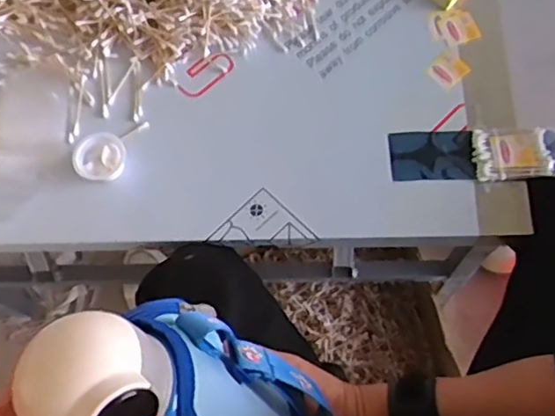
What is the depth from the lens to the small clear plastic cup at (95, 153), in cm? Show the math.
Opposite edges: (71, 156), (126, 156)
Actual size across the line of sight ≈ 5.9 cm
Apparent size = 126 - 71 = 55 px
Focal length ≈ 610 px
Distance from the camera = focal length · actual size / apparent size = 610 · 5.9 / 55 = 65.4 cm
